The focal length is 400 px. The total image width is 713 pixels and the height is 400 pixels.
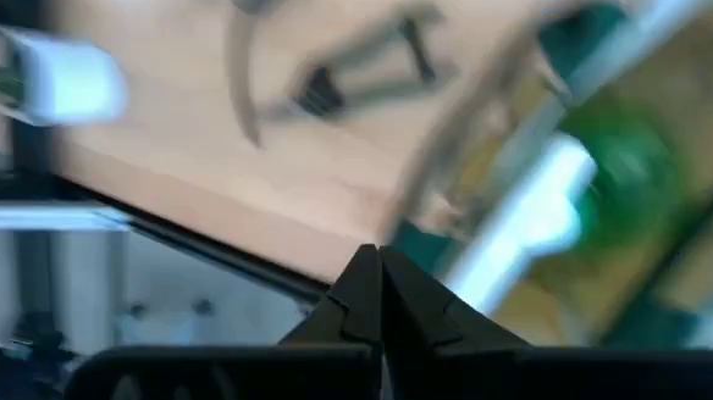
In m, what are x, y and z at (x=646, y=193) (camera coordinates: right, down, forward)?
(0.182, -0.004, 0.253)

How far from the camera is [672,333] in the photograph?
0.261 m

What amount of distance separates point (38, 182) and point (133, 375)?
526 millimetres

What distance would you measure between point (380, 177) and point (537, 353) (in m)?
0.280

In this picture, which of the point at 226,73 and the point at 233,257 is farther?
the point at 233,257

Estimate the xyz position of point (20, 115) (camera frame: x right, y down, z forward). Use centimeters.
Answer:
(-30.5, -7.7, 34.6)

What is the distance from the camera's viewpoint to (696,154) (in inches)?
9.50

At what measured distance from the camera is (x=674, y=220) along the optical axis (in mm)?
253

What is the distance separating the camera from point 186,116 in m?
0.371

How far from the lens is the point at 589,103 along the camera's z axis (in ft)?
0.830

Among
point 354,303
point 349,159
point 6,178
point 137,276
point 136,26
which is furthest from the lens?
point 137,276

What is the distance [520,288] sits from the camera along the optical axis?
29.5 centimetres

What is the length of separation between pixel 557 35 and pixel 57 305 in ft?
2.061

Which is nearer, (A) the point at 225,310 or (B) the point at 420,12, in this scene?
(B) the point at 420,12

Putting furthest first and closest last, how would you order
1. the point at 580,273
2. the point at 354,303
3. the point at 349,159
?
the point at 349,159, the point at 580,273, the point at 354,303

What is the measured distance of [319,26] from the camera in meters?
0.305

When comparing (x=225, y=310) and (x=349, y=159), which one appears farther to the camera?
(x=225, y=310)

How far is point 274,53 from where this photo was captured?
32.4cm

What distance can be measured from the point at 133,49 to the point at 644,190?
0.440 m

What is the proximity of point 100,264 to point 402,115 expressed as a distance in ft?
6.233

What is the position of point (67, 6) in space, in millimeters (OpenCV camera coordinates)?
(-298, -199, 393)

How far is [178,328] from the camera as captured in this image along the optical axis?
1.634 meters

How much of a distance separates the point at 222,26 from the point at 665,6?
314 mm
